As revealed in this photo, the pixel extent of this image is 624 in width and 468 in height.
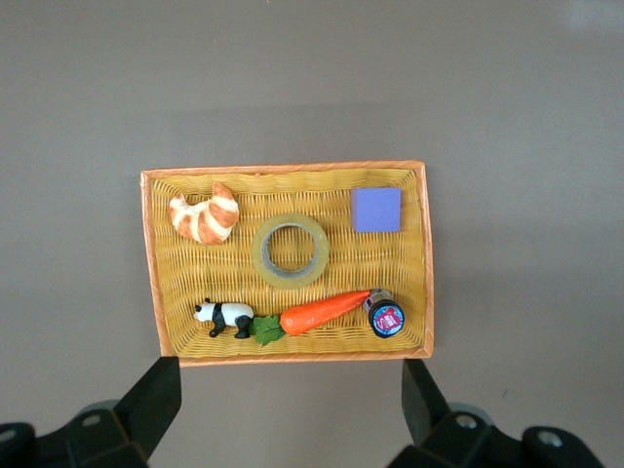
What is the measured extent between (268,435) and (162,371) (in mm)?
561

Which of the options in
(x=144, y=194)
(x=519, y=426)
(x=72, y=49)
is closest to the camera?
(x=144, y=194)

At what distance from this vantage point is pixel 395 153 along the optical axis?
1.910 feet

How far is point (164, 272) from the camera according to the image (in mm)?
551

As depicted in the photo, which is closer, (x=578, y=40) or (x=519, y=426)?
(x=578, y=40)

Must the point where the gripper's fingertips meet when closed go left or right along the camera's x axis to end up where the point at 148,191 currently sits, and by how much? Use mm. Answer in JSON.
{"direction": "left", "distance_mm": 222}

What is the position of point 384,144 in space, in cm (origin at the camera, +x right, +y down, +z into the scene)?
(10.7, -14.4, 58.1)

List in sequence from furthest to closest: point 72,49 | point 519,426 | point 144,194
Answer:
point 519,426
point 72,49
point 144,194

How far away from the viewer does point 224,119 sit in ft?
1.88

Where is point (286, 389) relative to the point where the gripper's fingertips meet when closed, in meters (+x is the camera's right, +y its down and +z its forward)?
(-0.037, 0.185, 0.451)

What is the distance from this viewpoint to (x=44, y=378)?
0.61 m

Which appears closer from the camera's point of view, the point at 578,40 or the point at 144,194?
the point at 144,194

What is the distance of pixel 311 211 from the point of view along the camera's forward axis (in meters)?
0.59

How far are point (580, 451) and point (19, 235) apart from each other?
725mm

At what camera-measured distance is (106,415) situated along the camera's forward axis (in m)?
0.11

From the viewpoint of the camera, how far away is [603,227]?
1.958 feet

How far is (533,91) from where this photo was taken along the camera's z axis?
0.57 m

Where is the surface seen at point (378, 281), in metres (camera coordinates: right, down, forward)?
(0.100, 0.068, 0.595)

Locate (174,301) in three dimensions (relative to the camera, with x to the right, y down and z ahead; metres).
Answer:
(-0.213, 0.096, 0.569)

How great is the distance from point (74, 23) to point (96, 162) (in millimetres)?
204

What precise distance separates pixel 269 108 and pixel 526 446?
55.3 cm

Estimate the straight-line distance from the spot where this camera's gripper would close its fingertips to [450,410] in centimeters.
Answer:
7.2

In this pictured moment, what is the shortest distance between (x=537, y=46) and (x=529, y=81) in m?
0.05

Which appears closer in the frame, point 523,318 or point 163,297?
point 163,297

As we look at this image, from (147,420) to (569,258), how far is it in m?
0.67

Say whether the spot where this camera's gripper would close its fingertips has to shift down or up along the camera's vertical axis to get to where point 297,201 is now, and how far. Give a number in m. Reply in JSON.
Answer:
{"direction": "up", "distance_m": 0.119}

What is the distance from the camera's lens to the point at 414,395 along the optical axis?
0.13 metres
